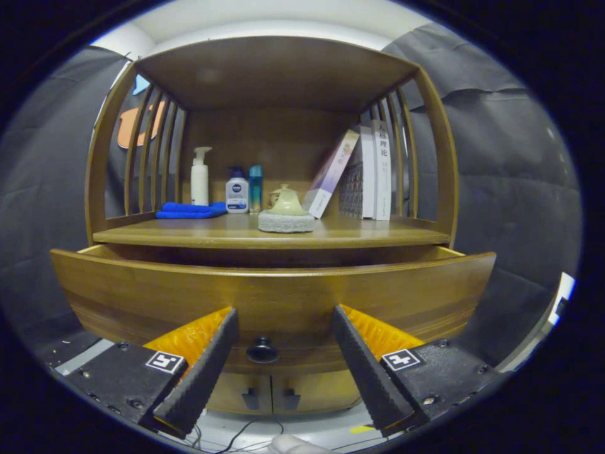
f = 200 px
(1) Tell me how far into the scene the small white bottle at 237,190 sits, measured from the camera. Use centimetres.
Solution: 49.2
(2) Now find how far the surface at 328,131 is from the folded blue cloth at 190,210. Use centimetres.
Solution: 45.4
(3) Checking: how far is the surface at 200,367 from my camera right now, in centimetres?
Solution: 6.0
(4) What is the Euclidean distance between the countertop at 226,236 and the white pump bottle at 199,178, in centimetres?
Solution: 30.7
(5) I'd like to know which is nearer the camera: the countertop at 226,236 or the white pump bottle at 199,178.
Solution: countertop
